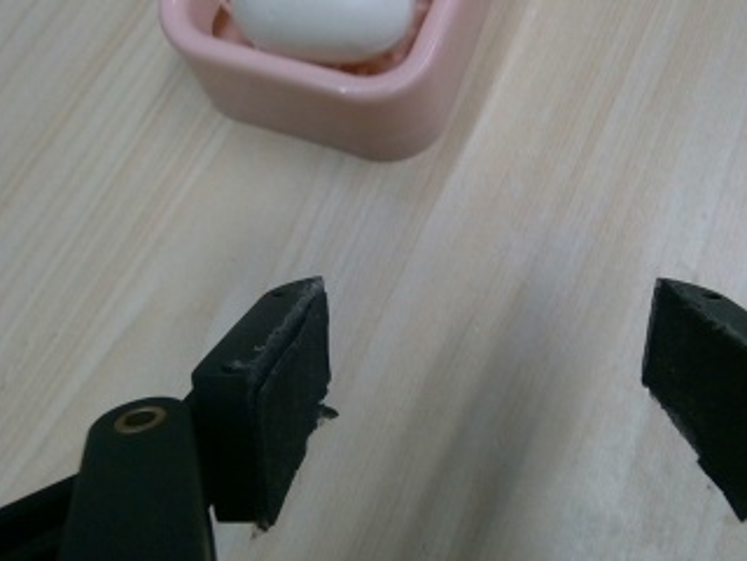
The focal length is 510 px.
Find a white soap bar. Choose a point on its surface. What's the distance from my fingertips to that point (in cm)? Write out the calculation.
Where the fingertips would meet: at (486, 314), depth ≈ 11.4 cm
White soap bar: at (334, 31), depth ≈ 13.3 cm
Ahead = object depth − fingertip depth = 13.3 − 11.4 = 1.9 cm
Right of the fingertips ≈ -3.8 cm
Down from the fingertips ≈ -7.3 cm
Straight-line distance = √(ahead² + right² + down²) = √(1.9² + (-3.8)² + (-7.3)²) = 8.4 cm
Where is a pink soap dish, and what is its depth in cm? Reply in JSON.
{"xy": [377, 115], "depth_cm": 14.2}
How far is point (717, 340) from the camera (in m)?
0.080
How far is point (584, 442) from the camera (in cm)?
14.4
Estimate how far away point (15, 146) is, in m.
0.171
